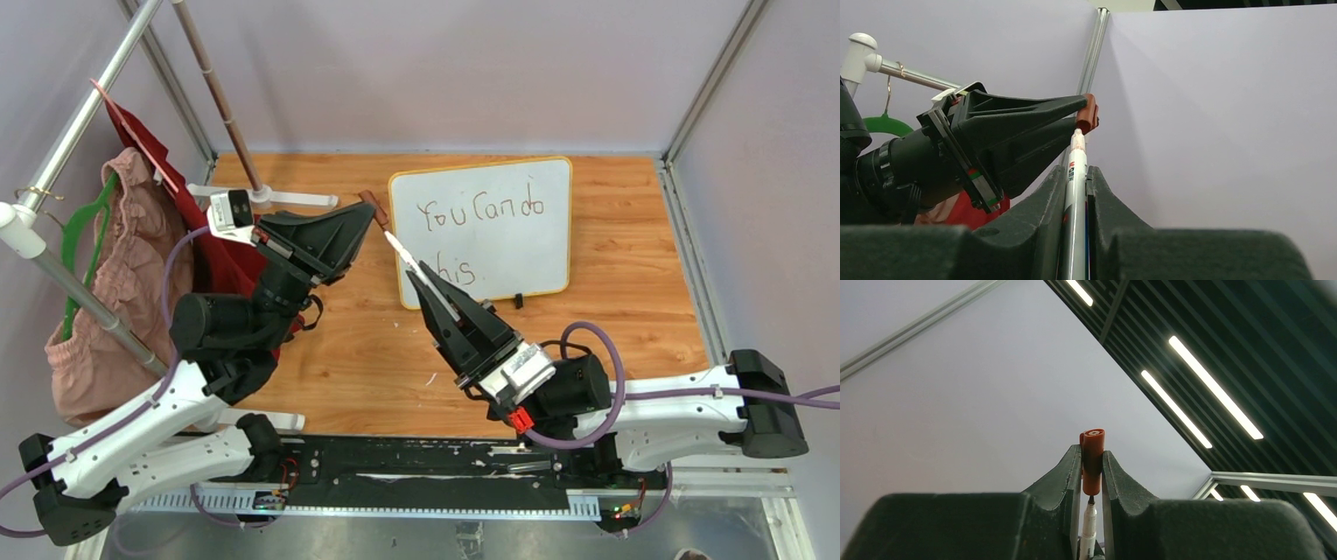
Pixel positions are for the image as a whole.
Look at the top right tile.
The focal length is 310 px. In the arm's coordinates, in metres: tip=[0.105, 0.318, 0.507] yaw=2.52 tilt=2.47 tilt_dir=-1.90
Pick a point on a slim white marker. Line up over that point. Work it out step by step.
Slim white marker: at (1075, 208)
Where the gripper would land: (1077, 173)
Gap right in the picture: about 0.003 m
Gap up in the picture: about -0.036 m
Picture right, in the arm's axes = (cos(yaw), sin(yaw)) = (cos(2.52), sin(2.52)) = (-0.813, 0.582)
Picture up, in the arm's axes = (-sin(yaw), cos(yaw)) = (-0.582, -0.813)
Move = gap right * picture right + gap up * picture up = 0.003 * (-0.813, 0.582) + (-0.036) * (-0.582, -0.813) = (0.019, 0.031) m
New position = tip + move = (0.105, 0.318) + (0.019, 0.031) = (0.124, 0.349) m
Length of the move = sqrt(0.019^2 + 0.031^2) = 0.036 m
Lined up already (within 0.02 m)? 0.036 >= 0.02, so no
